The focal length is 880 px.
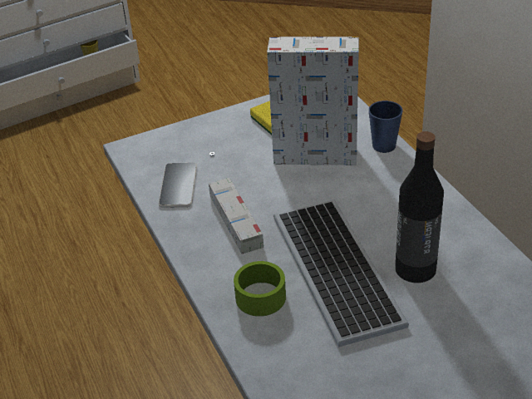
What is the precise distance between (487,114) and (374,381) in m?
0.920

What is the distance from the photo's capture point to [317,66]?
68.39 inches

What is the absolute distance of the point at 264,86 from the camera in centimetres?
389.1

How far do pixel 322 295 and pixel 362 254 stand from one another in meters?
0.128

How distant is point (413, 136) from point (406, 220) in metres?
2.072

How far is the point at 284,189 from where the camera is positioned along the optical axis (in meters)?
1.835

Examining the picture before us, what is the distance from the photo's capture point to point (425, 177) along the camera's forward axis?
1475 mm

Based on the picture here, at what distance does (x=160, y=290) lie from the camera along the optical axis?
9.681ft

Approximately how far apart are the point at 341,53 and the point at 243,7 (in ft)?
9.371

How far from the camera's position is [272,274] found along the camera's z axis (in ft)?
5.267

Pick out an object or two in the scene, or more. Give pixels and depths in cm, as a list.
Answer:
- phone [178,185]: 185.1 cm
- cup [385,125]: 185.8 cm

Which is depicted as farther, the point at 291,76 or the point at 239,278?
the point at 291,76

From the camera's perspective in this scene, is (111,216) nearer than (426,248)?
No

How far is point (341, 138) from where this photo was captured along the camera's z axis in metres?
1.844

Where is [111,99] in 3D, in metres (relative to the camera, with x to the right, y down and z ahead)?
(-0.679, -0.441, 3.877)

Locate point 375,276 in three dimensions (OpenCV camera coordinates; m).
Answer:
(0.199, 0.140, 1.605)

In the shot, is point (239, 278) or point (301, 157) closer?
point (239, 278)

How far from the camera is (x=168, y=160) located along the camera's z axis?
1936 millimetres
